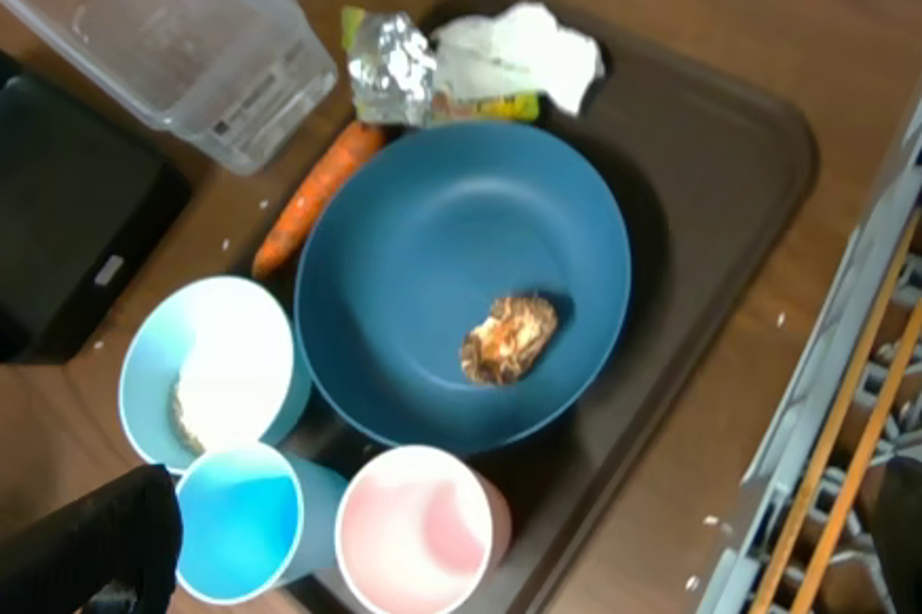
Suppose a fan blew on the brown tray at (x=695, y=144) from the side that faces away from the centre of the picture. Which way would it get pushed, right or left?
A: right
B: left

B

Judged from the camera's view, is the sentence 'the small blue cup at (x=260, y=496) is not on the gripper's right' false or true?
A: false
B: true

B

